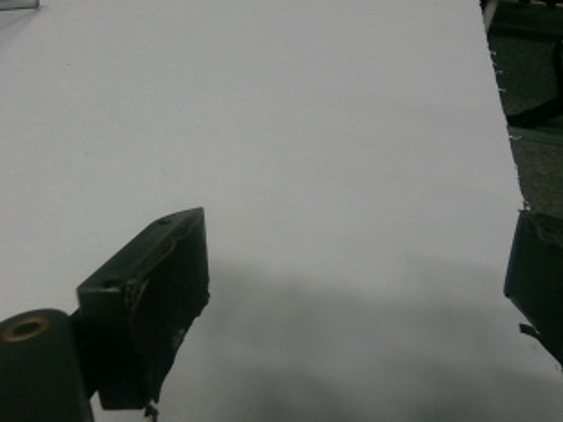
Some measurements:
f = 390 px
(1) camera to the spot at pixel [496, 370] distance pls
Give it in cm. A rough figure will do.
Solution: 11 cm
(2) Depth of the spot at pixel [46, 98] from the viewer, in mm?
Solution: 207 mm
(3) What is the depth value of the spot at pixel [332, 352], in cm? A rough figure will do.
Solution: 12 cm
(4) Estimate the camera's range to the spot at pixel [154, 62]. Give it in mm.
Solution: 229 mm
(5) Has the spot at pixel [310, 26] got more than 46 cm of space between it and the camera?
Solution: Nope
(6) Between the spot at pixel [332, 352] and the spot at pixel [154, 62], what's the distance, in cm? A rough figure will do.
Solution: 19 cm
